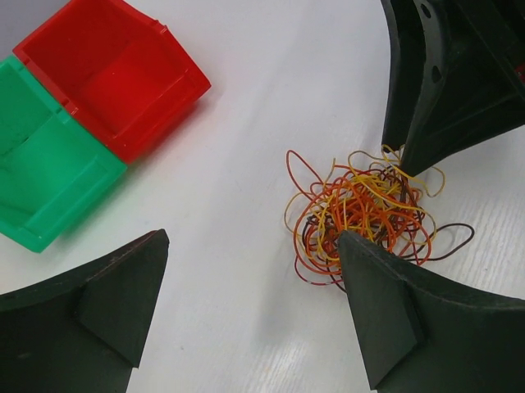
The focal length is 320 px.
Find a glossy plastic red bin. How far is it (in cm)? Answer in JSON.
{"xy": [110, 63], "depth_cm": 40.9}
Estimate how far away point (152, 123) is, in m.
0.320
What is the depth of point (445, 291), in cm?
7.6
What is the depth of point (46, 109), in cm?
39.1
